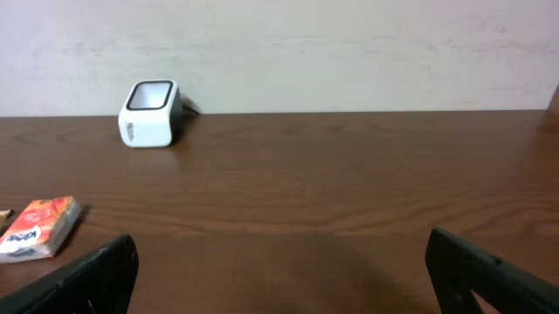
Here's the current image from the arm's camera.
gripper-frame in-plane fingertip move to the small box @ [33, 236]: Left by 24.5 cm, then down by 12.0 cm.
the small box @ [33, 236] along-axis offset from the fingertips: 14.9 cm.
